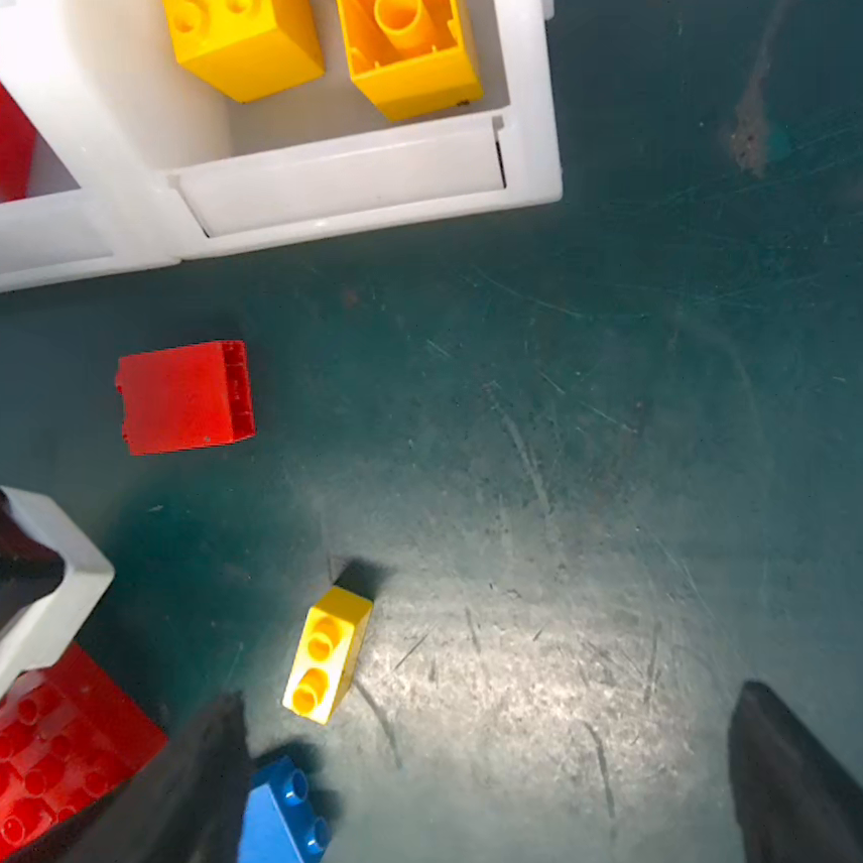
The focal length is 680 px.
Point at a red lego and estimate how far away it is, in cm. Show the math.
Location: (182, 389)
Edges: (123, 405), (249, 389)
Apparent size = sqrt((249 - 123)^2 + (405 - 389)^2) = 127 px
Real size ≈ 4.1 cm
Distance = focal length * real size / apparent size = 680 * 4.1 / 127 = 22.0 cm
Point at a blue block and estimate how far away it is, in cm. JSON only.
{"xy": [283, 834], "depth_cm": 22.0}
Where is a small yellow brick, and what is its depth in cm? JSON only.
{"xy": [338, 620], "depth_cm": 21.4}
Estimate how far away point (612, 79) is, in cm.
21.7
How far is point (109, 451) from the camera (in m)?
0.25
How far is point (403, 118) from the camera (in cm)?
21.9
